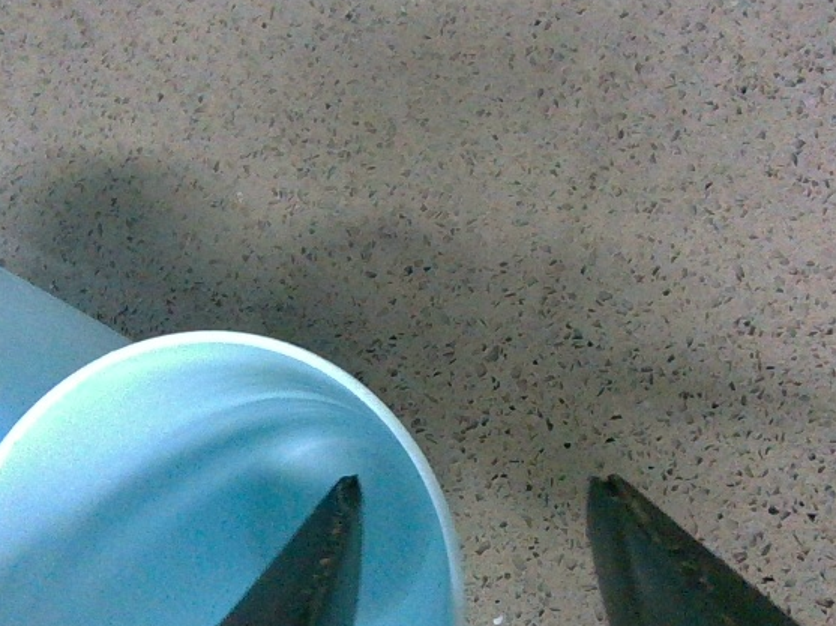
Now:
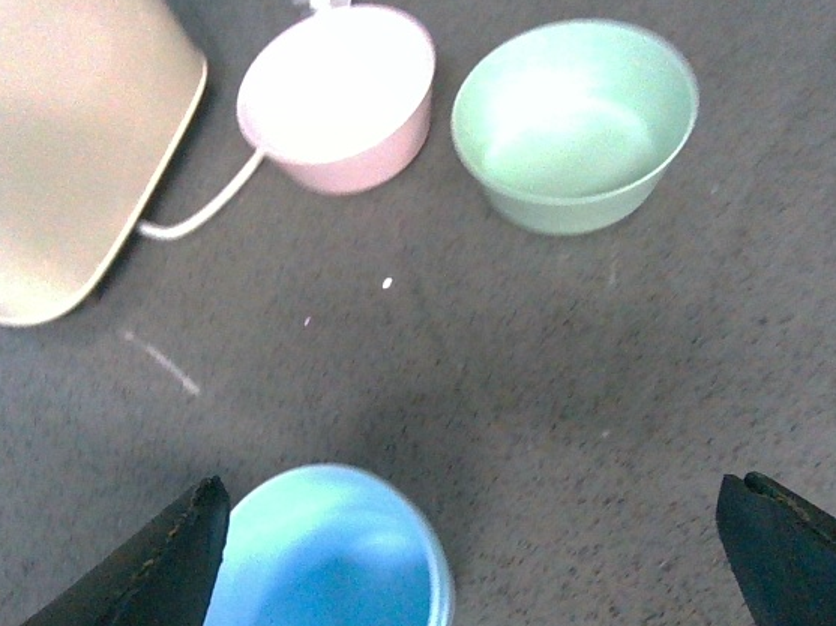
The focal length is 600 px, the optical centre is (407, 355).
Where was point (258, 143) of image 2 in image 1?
out of view
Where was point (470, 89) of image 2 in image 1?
out of view
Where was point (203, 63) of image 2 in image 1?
out of view
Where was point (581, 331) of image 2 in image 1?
[374, 30]
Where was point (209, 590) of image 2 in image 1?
on the gripper
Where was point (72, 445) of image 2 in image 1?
out of view
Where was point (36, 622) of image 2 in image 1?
on the gripper
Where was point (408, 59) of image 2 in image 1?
out of view
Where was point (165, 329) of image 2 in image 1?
out of view
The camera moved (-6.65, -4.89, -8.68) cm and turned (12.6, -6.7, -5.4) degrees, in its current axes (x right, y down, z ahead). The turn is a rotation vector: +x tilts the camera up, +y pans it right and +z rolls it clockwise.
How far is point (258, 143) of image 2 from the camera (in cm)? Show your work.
Same point in image 1: out of view, so can't triangulate
Estimated depth ≈ 34.1 cm
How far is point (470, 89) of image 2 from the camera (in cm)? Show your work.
Same point in image 1: out of view, so can't triangulate
Estimated depth ≈ 32.4 cm
